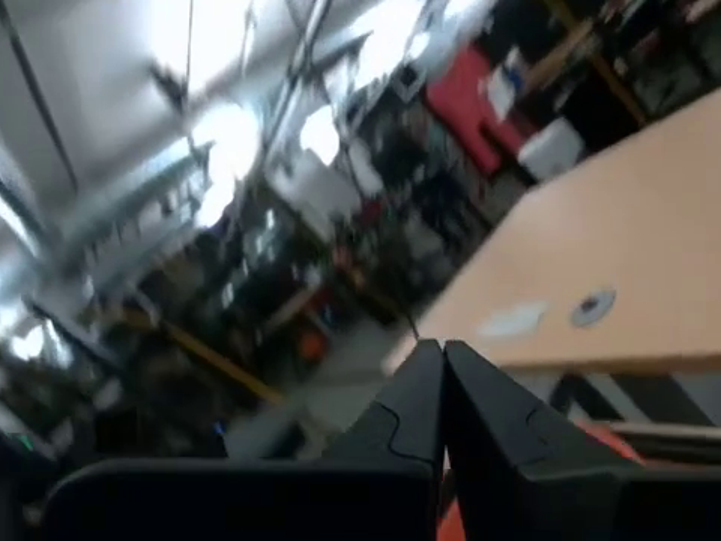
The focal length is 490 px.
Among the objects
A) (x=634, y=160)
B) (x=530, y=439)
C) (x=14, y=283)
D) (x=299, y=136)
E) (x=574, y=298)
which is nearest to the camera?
(x=530, y=439)

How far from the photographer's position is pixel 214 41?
368.1 cm

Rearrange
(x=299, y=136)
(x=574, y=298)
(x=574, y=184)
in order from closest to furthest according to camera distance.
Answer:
(x=574, y=298) < (x=574, y=184) < (x=299, y=136)

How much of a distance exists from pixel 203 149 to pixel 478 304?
3.953 m

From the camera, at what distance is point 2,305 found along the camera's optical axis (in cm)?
386.5

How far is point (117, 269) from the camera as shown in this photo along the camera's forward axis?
443.8cm

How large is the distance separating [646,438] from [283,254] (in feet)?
13.929

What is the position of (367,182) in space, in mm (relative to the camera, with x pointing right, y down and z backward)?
(66, -765, -4253)

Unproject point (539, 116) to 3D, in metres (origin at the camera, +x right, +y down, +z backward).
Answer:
(1.118, -0.958, -2.948)

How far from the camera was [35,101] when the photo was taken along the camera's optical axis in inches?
122.55

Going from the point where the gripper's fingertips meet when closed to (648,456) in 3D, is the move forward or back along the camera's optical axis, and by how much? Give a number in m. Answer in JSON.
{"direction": "forward", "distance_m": 0.338}

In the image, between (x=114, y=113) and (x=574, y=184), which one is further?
(x=114, y=113)

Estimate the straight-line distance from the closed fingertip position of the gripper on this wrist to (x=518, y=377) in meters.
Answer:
0.656

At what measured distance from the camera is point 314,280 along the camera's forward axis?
4533 mm

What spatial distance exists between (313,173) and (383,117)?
2.786ft

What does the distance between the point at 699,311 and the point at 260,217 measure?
4.313m

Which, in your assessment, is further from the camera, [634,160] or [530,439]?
[634,160]

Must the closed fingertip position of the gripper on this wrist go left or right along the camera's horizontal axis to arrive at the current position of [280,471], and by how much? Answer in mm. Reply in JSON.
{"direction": "left", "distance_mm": 24}

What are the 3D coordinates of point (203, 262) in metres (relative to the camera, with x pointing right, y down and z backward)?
(-1.427, -0.076, -4.562)

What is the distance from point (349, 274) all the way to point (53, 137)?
2382mm

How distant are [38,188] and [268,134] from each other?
71.69 inches

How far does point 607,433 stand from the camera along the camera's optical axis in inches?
19.43

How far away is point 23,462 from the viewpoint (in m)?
0.424

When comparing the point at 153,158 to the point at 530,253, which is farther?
the point at 153,158

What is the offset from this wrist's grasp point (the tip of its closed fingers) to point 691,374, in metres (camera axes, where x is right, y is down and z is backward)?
(0.330, 0.091, -0.375)

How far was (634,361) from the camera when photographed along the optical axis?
0.523 metres

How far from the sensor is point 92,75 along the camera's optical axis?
3250mm
